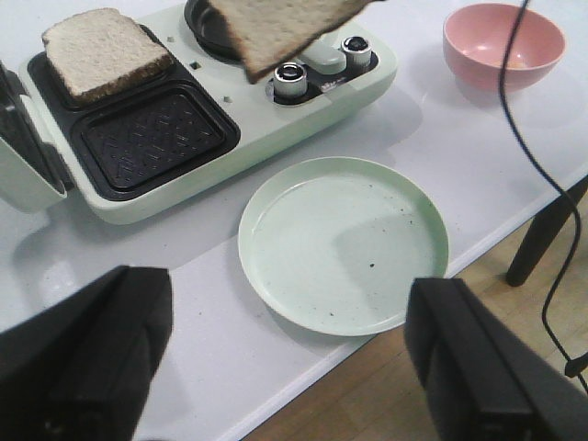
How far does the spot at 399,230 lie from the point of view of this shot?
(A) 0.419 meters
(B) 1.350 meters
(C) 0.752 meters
A
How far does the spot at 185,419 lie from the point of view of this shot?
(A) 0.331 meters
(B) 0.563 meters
A
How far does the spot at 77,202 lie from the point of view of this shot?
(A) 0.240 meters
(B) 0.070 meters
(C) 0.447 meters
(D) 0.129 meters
C
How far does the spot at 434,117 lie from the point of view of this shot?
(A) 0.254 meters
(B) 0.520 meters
B
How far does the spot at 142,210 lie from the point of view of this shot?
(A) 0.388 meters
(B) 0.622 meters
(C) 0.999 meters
A
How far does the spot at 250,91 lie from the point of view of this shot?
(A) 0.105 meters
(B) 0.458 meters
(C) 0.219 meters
B
